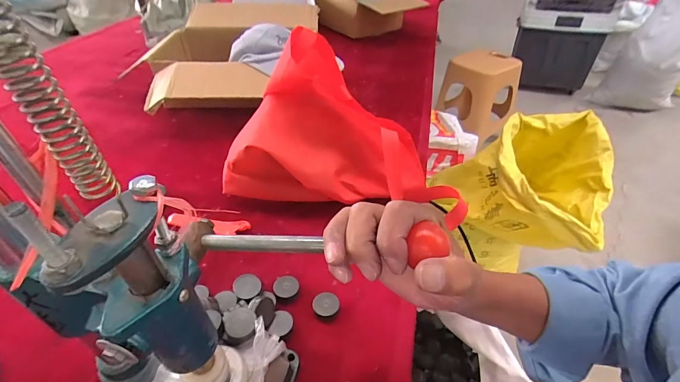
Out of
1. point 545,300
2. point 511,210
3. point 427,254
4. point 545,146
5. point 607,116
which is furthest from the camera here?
point 607,116

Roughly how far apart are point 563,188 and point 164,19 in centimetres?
137.5

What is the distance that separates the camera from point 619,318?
0.328 metres

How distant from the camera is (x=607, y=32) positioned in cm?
221.1

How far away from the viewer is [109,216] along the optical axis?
0.600 ft

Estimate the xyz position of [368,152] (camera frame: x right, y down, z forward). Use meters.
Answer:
(0.045, -0.062, 0.545)

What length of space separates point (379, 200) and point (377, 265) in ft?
1.016

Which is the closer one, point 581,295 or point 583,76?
point 581,295

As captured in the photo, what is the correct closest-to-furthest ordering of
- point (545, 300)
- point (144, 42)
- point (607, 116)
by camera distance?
point (545, 300), point (144, 42), point (607, 116)

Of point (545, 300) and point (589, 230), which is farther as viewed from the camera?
point (589, 230)

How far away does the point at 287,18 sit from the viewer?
1004 mm

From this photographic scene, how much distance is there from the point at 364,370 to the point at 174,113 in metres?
0.723

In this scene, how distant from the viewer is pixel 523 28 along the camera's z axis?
228.8cm

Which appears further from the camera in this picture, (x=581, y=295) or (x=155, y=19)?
(x=155, y=19)

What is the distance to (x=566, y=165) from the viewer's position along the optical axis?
1.005 metres

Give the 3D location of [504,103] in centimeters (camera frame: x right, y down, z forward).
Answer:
(92.5, -49.3, 191.8)

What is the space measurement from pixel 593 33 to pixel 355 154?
2.419m

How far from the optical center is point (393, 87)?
3.662 ft

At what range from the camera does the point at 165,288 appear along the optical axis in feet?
0.708

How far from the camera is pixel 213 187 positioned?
61.1 centimetres

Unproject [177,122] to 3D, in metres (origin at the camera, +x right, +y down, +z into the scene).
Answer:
(-0.378, -0.160, 0.795)

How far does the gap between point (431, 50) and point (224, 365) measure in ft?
3.842

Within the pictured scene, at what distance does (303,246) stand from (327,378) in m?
0.191
